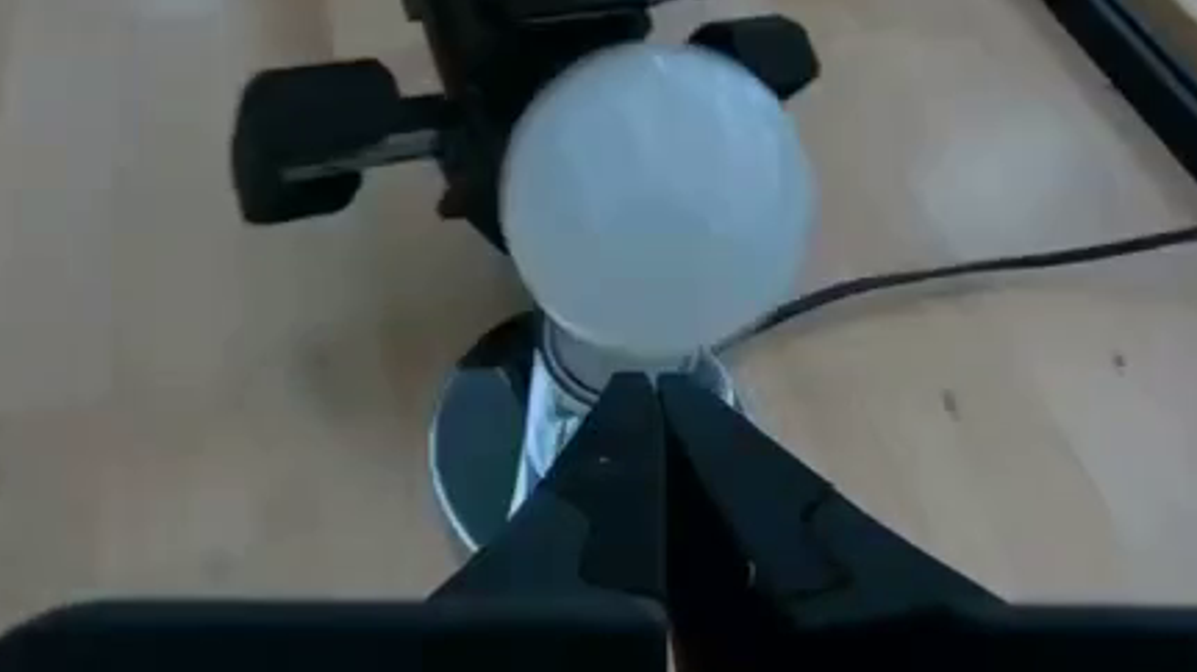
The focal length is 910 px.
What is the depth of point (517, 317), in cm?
30.3
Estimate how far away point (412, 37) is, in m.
0.39
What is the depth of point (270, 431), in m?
0.28
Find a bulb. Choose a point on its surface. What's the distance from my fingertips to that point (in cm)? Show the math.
Where the fingertips would meet: at (649, 404), depth ≈ 10.9 cm
Bulb: at (656, 179), depth ≈ 15.7 cm
Ahead = object depth − fingertip depth = 15.7 − 10.9 = 4.8 cm
Right of the fingertips ≈ 0.6 cm
Down from the fingertips ≈ -3.1 cm
Straight-line distance = √(ahead² + right² + down²) = √(4.8² + 0.6² + (-3.1)²) = 5.7 cm
